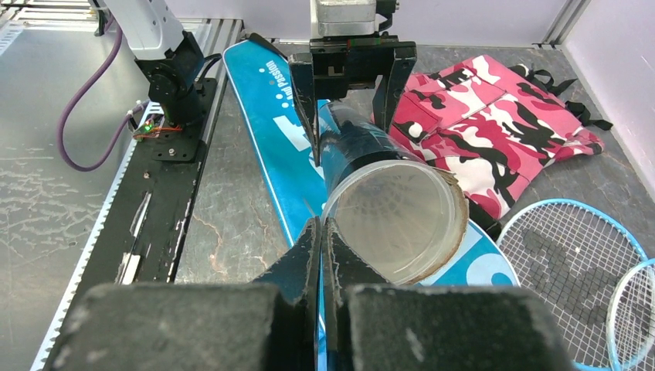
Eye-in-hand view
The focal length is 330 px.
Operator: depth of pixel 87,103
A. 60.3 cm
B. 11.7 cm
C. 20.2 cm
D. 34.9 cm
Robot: A.
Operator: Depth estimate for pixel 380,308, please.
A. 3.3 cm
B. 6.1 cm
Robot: A.
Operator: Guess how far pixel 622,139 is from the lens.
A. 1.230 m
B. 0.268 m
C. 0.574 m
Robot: C.
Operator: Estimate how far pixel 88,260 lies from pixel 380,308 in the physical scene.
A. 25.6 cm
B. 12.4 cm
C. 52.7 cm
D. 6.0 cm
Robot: C.
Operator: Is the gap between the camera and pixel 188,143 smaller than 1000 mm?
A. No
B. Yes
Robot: B.
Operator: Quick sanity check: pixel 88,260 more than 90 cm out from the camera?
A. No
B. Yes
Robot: A.
